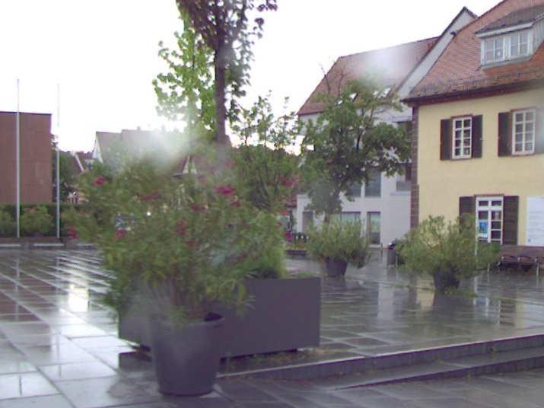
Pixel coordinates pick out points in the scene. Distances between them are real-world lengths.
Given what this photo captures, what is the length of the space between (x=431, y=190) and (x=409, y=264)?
16.2 meters

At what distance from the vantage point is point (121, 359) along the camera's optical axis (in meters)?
6.87

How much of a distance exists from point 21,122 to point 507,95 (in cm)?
2871

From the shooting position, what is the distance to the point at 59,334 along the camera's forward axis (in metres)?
8.25

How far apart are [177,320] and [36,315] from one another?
15.9 ft

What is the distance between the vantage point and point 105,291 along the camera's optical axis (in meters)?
5.62

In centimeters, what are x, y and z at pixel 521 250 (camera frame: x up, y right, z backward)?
(-155, 846, -2590)

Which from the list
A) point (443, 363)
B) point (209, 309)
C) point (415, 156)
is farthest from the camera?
point (415, 156)

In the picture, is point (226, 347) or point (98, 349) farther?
point (98, 349)

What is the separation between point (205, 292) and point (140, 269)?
661 mm

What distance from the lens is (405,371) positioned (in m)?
7.35

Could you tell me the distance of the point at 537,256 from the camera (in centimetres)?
2677

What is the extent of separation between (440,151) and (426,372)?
79.2 ft

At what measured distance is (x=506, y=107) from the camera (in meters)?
28.3

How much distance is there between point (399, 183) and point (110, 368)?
165 feet

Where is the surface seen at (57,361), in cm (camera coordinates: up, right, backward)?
(-137, -193, -667)

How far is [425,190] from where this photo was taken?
31190 mm

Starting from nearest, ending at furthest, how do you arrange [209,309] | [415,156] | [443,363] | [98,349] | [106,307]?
[106,307] → [209,309] → [98,349] → [443,363] → [415,156]

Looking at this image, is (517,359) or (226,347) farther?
(517,359)

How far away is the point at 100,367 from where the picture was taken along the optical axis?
6.45 meters

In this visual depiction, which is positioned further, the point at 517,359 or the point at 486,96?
the point at 486,96

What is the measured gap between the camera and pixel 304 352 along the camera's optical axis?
7.43m

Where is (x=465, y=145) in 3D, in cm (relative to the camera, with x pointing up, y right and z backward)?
(213, 747, -2977)
